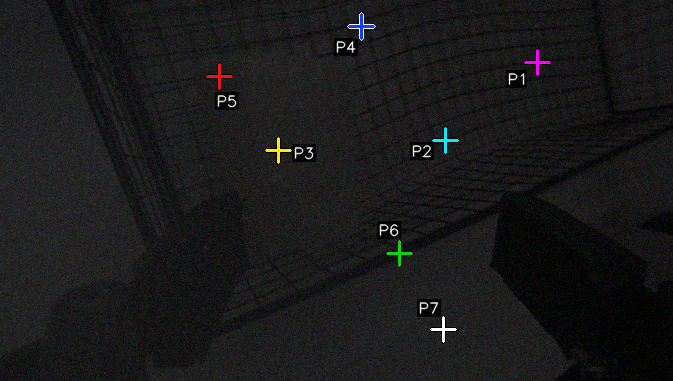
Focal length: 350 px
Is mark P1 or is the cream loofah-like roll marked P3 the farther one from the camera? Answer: Mark P1
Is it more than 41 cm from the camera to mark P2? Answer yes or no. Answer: No
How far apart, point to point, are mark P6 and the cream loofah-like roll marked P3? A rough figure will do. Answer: Around 6 cm
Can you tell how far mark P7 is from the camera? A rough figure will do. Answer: Around 24 cm
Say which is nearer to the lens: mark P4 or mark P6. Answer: Mark P6
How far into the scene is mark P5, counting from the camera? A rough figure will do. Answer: Around 13 cm
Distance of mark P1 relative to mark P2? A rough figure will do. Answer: Around 11 cm
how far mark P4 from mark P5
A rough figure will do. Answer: Around 12 cm
